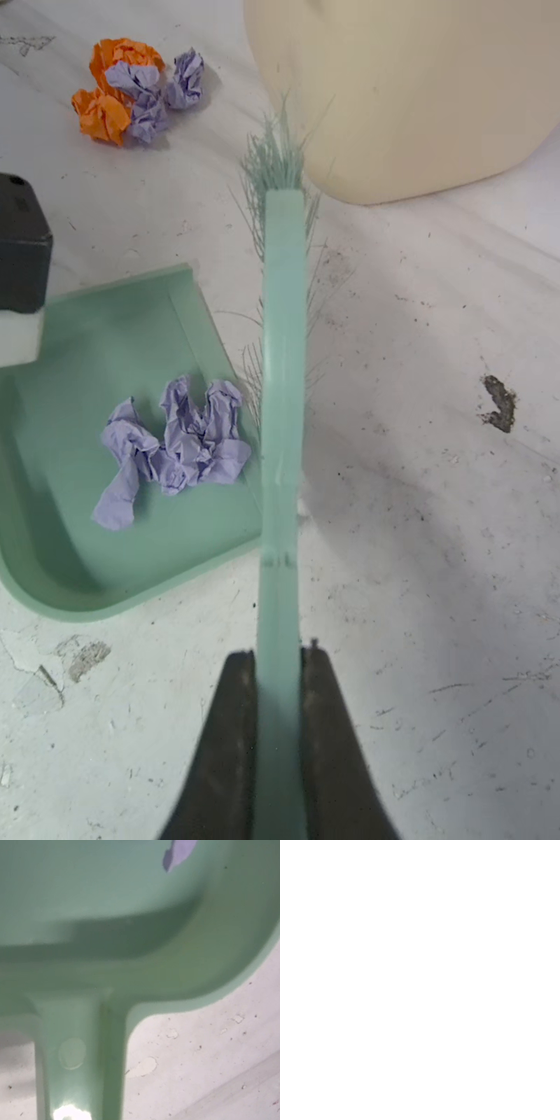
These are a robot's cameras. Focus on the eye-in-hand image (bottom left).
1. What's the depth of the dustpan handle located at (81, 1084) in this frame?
82 mm
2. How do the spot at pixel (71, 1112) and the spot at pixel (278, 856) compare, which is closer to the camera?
The spot at pixel (71, 1112)
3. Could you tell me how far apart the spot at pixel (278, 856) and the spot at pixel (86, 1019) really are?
75 mm
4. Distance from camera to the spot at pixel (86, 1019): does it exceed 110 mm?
No
